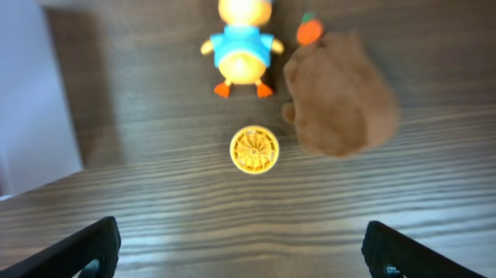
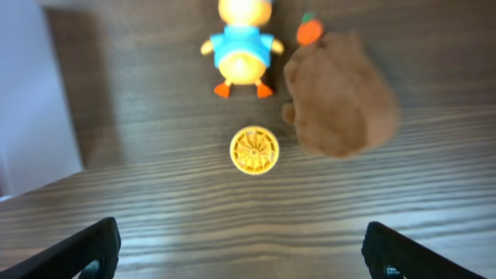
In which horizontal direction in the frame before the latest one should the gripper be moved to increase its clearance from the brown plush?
left

